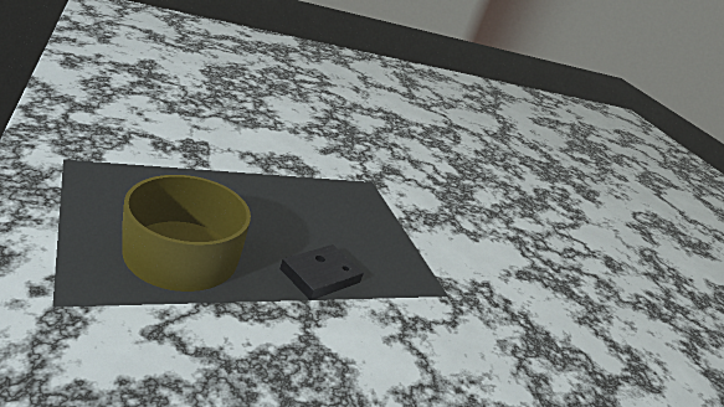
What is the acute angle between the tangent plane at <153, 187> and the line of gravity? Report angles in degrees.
1
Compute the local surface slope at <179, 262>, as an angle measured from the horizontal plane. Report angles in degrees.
88
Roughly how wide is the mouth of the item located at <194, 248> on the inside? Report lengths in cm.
9
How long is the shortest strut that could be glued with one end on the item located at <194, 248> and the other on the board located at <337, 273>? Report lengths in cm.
4
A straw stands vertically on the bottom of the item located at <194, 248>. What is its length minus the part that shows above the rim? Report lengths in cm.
5
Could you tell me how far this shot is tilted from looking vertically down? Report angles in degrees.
61
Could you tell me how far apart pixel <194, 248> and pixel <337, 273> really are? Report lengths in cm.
14
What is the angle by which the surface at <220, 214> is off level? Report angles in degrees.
88
